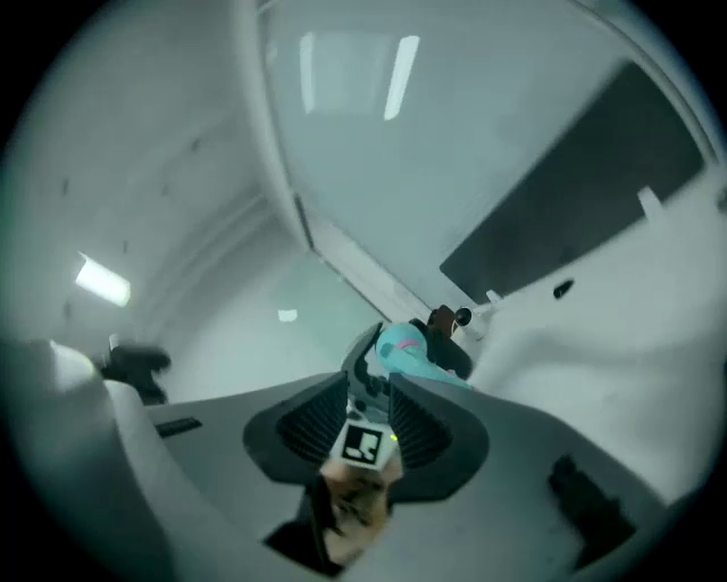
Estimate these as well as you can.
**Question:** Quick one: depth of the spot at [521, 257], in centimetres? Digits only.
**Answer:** 38.5

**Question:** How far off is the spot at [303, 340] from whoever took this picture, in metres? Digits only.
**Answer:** 1.969

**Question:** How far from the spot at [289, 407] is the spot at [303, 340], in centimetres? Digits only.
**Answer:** 211.9

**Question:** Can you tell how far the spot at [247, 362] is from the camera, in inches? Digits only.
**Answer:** 71.5

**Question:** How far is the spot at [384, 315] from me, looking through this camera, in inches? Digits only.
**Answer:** 80.2

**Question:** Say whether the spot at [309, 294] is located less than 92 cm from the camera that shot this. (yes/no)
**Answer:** No.

